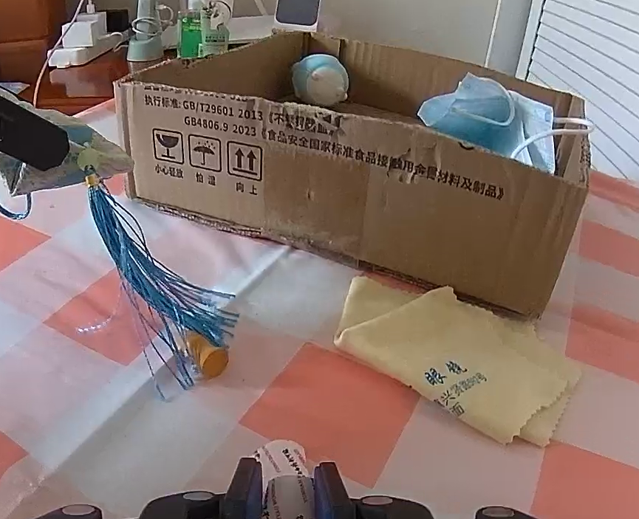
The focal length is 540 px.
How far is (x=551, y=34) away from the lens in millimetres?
856

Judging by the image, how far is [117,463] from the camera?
0.572 feet

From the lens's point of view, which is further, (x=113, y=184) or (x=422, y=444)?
(x=113, y=184)

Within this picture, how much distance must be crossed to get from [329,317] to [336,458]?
3.14 inches

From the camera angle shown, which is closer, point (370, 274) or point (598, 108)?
point (370, 274)

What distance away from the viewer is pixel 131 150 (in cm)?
30.8

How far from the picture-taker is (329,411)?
0.208m

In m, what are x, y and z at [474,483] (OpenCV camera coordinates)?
(0.057, 0.079, 0.182)

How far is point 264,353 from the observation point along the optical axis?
230 mm

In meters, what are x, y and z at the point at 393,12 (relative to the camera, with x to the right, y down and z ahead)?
(0.146, -0.486, 0.992)

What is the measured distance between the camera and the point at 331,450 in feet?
0.629

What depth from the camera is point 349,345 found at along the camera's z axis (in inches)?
8.81

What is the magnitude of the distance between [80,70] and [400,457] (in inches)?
32.49

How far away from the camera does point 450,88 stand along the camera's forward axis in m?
0.458

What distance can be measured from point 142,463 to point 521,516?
13.8cm

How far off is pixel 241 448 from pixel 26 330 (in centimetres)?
12.0

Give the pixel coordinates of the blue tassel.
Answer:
(159, 277)

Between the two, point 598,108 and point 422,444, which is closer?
point 422,444
